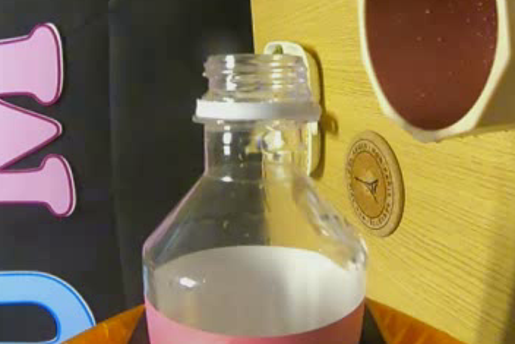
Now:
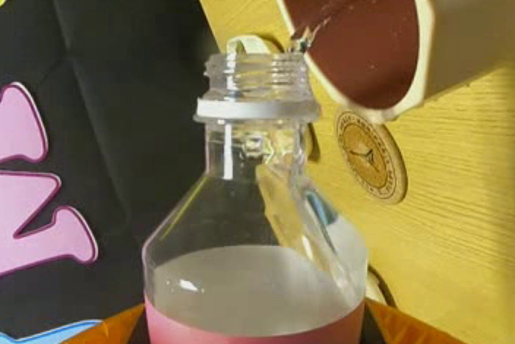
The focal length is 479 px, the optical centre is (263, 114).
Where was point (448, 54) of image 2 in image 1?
[503, 100]
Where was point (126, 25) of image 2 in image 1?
[174, 1]
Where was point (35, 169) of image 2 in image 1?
[41, 110]
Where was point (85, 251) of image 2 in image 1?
[63, 203]
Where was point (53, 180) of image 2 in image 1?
[54, 126]
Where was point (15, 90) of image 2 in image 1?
[47, 30]
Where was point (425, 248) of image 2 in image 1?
[398, 286]
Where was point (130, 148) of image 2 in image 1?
[137, 118]
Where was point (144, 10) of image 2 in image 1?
out of view
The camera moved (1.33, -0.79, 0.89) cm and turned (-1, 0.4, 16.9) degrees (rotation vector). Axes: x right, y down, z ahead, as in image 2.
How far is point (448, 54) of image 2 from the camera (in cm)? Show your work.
In image 1: (503, 100)
Lens distortion: too large to triangulate
Depth ≈ 9.3 cm
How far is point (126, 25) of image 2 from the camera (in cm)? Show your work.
In image 1: (174, 1)
Lens distortion: too large to triangulate
Depth ≈ 77.6 cm
